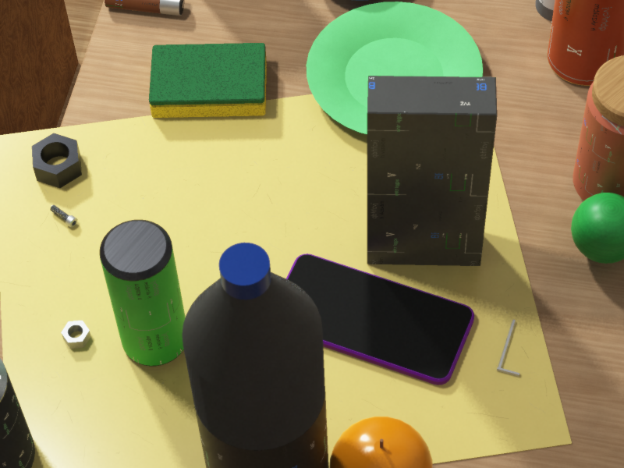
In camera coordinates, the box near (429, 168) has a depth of 1.19 m.
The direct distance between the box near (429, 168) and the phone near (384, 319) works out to 0.14 m.
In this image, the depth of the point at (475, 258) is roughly 1.28 m.
